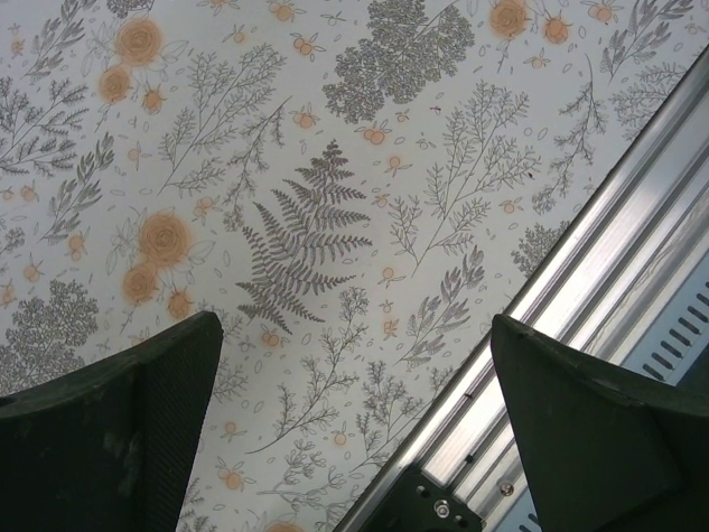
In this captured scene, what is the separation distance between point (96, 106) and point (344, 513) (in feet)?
1.299

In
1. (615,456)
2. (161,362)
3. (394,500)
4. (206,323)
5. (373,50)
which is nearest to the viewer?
(615,456)

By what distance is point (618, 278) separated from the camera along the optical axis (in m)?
0.336

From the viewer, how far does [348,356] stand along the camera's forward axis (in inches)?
13.69

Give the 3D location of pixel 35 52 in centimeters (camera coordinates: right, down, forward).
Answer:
(-28.0, -18.7, 37.8)

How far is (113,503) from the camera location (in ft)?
0.282

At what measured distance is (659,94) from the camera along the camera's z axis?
339 millimetres

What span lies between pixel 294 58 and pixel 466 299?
0.242 m

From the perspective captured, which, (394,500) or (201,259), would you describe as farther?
(201,259)

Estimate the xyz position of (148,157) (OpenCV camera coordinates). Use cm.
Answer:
(-17.4, -9.2, 36.7)

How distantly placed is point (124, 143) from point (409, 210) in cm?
24.7

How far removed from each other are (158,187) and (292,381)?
0.196 m

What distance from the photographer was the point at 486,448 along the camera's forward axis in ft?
1.108

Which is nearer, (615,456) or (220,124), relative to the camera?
(615,456)

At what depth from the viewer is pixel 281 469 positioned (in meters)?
0.348

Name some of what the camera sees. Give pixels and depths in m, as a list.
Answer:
- aluminium rail (623,254): 0.337 m

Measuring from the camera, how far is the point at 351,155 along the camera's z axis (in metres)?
0.354

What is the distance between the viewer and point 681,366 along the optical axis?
330mm
